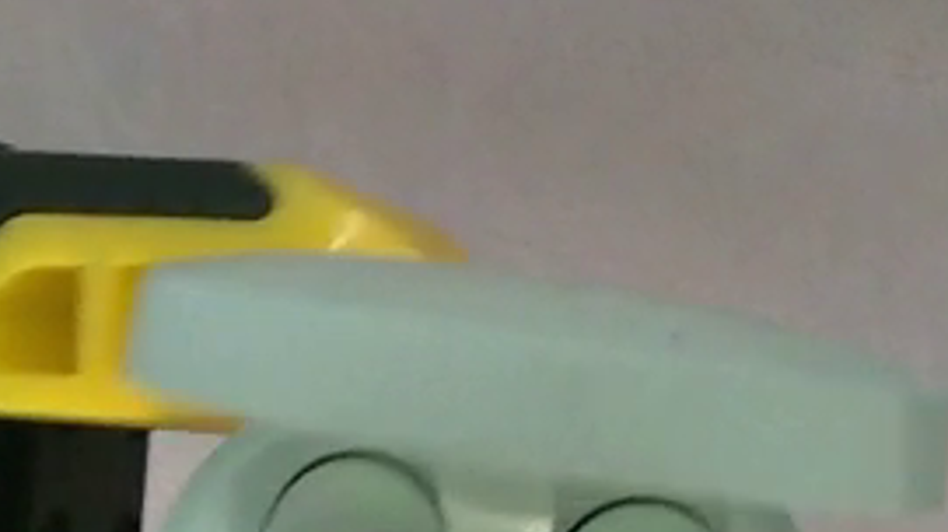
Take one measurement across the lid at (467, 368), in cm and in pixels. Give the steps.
True size ≈ 5.3 cm
Opposite edges: (133, 313), (947, 449)
Size in the image = √((947 − 133)² + (449 − 313)²) = 825 px
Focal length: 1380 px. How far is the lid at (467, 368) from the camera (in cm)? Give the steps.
Depth = focal length × true size / size in the image = 1380 × 5.3 / 825 = 8.9 cm
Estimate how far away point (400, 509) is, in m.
0.112
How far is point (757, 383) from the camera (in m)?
0.082
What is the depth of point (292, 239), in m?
0.128
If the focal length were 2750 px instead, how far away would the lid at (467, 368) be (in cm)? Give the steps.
Depth = focal length × true size / size in the image = 2750 × 5.3 / 825 = 17.7 cm
